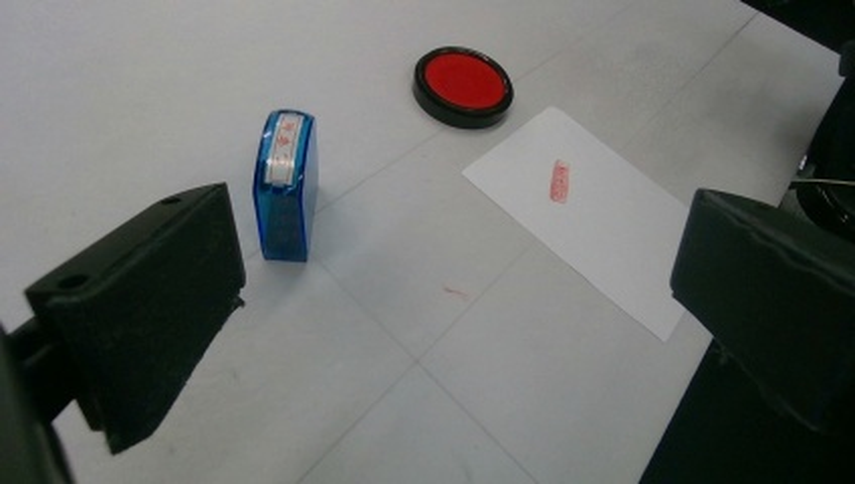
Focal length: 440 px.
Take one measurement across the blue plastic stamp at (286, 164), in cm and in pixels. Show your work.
Actual size: about 6.8 cm
Opposite edges: (286, 109), (286, 259)
Size in pixels = 259 - 109 = 150 px
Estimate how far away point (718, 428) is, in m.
0.217
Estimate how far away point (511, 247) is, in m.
0.247
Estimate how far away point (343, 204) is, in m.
0.238
